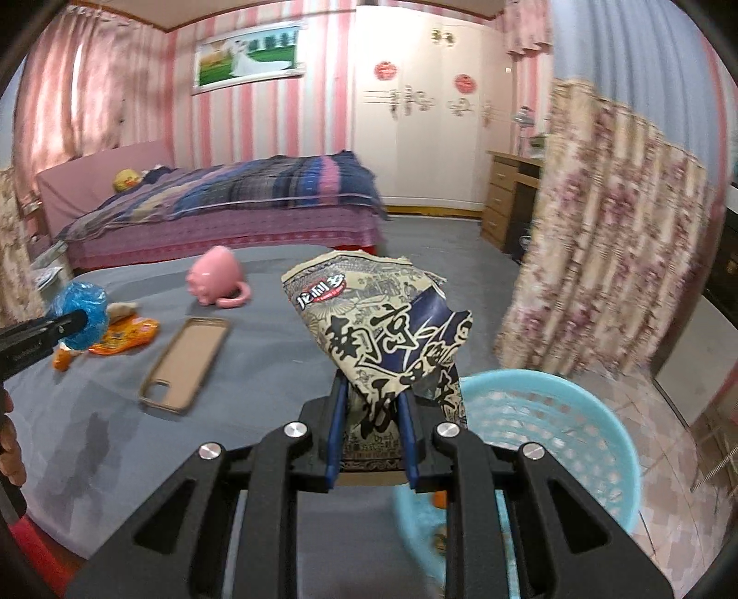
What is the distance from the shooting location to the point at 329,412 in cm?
8.6

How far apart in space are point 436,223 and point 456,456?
8.444 ft

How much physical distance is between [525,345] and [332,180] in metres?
1.031

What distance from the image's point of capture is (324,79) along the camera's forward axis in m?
2.323

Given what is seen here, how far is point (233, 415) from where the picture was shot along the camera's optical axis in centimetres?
23.3

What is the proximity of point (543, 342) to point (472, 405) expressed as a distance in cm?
66.6

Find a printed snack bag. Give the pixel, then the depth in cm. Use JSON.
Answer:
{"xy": [378, 332], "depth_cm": 11.0}

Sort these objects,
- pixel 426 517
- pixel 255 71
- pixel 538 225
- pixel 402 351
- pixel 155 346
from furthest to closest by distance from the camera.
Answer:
pixel 255 71, pixel 538 225, pixel 155 346, pixel 426 517, pixel 402 351

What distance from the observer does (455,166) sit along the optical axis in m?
2.417

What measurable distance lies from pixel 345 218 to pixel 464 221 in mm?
1742

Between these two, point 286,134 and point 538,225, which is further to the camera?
point 286,134

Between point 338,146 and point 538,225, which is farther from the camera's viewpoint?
point 338,146

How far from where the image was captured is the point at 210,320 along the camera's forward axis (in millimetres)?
343

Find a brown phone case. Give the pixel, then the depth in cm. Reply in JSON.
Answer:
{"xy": [187, 362], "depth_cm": 27.9}

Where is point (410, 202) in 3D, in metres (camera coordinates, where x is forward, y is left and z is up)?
(2.576, -0.391, 0.956)

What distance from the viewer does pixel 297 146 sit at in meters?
2.715

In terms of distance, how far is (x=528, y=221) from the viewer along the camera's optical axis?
5.855ft

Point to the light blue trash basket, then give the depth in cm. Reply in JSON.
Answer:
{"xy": [577, 443], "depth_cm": 24.1}

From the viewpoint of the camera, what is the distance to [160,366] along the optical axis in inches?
10.54

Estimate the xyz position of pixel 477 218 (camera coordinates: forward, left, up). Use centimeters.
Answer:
(267.5, -109.8, 86.1)
